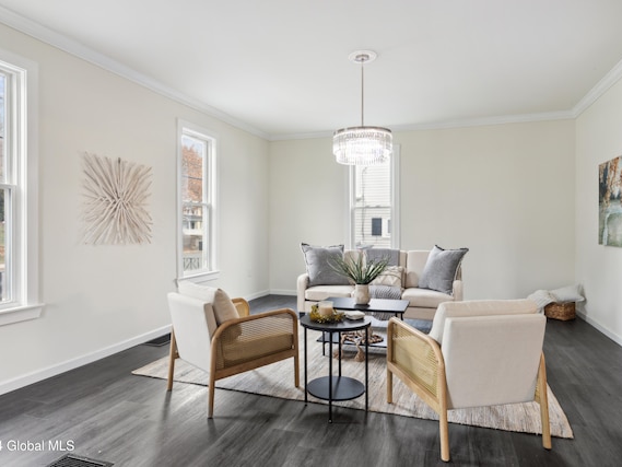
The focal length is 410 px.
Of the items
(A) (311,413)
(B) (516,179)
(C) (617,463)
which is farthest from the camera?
(B) (516,179)

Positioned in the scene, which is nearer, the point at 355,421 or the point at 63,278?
the point at 355,421

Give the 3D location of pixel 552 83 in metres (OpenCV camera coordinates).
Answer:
(2.62, -1.62, 4.49)

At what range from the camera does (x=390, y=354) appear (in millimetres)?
2752

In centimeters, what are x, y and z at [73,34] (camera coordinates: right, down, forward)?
(-191, -160, 334)

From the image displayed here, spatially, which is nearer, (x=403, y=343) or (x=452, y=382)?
(x=452, y=382)

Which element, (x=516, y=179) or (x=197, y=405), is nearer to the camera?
(x=197, y=405)

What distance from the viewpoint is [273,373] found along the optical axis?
336 cm

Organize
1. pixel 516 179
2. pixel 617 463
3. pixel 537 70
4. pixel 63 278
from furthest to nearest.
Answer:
pixel 516 179, pixel 537 70, pixel 63 278, pixel 617 463

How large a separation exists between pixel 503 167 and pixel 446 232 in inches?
47.2

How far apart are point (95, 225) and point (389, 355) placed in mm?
2770

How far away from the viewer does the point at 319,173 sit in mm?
6863

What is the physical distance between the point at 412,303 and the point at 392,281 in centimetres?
41

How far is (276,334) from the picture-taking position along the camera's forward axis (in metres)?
2.89

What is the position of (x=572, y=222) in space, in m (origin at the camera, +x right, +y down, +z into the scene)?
(3.55, -0.15, 5.63)

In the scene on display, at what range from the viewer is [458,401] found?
216 cm

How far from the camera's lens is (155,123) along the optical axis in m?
4.46

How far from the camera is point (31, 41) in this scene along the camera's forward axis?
317 centimetres

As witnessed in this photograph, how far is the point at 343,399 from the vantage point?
107 inches

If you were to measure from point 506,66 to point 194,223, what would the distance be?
12.8 feet

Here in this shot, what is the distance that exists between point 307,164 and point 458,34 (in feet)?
12.6

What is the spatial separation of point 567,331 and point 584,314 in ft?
2.64

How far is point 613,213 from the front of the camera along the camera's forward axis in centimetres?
421
